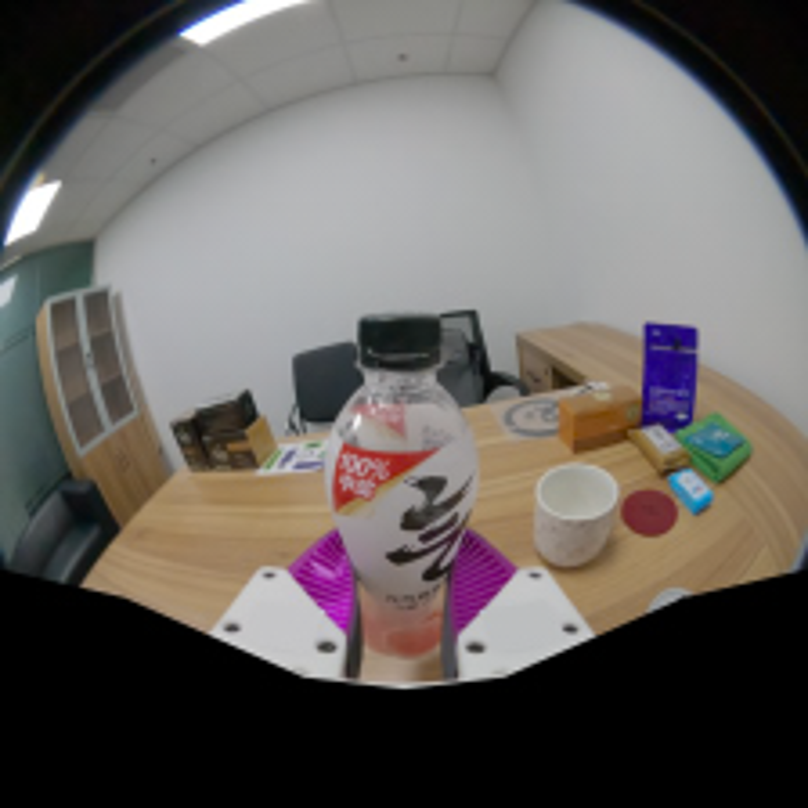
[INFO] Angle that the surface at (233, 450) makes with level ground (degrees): 87
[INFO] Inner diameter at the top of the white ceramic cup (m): 0.08
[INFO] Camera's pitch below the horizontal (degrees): 21
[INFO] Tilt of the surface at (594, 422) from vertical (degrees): 3
